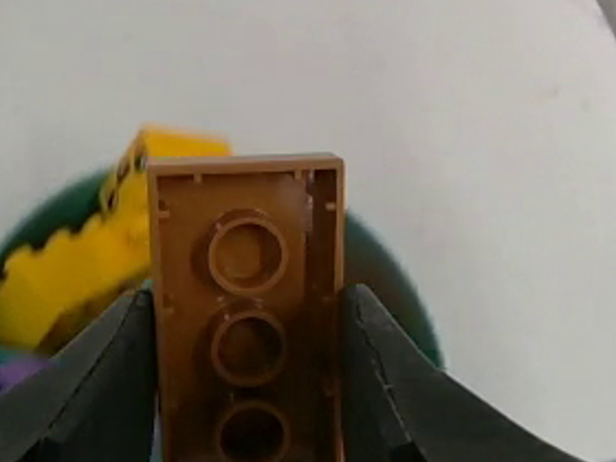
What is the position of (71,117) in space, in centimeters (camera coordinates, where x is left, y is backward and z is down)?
(10.4, -37.9, -5.0)

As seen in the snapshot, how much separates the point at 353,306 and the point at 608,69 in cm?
42.6

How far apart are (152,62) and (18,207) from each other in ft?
0.32

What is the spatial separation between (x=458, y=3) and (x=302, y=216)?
38.0 cm

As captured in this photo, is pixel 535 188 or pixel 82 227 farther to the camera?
pixel 535 188

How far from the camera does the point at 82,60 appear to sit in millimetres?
393

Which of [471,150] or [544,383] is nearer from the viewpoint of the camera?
[544,383]

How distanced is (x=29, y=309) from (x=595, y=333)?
28.5cm

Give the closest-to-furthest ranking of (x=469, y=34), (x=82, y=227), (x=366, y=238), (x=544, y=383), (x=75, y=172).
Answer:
(x=82, y=227), (x=366, y=238), (x=75, y=172), (x=544, y=383), (x=469, y=34)

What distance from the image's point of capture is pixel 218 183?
14.2cm

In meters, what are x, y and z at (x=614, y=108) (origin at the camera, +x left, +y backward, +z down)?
(-0.174, -0.497, -0.070)

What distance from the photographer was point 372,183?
41.7cm

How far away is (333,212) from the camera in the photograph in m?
0.14

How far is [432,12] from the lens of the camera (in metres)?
0.48

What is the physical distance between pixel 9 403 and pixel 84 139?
0.963 feet

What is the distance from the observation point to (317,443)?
0.15 metres

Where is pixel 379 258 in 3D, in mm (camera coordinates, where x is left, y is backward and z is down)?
(-24, -298, 9)

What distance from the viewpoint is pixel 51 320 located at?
23.6 cm

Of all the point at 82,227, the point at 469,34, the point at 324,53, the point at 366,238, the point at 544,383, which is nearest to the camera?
the point at 82,227

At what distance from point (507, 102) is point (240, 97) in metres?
0.15

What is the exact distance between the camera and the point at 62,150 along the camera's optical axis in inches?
14.59

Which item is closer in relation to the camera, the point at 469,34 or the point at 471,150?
the point at 471,150

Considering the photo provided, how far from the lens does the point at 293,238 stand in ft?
0.48
